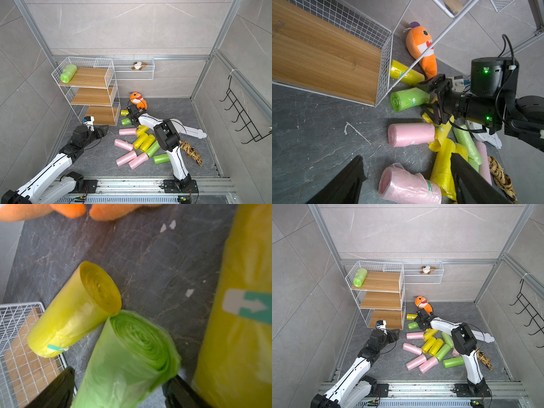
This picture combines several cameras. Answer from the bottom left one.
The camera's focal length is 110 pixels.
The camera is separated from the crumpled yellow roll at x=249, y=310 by 5 cm.
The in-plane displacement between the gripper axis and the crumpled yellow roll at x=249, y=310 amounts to 5 cm to the right and 7 cm up.
